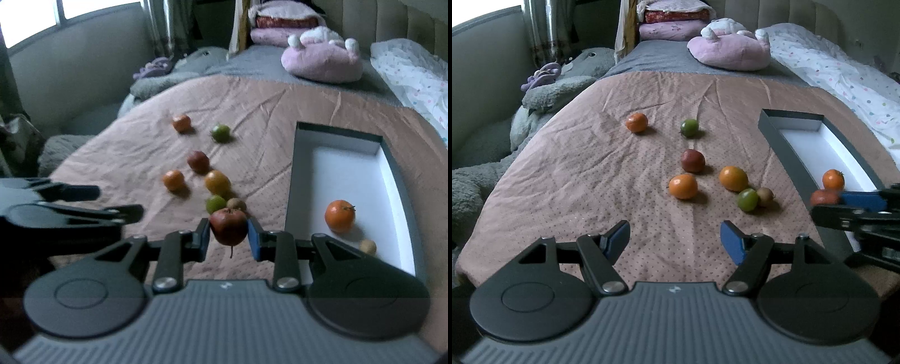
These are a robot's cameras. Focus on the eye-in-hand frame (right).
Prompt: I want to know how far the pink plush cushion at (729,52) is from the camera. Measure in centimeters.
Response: ~60.5 cm

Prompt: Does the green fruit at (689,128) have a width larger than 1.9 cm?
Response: yes

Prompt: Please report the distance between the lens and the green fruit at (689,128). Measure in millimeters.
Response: ~359 mm

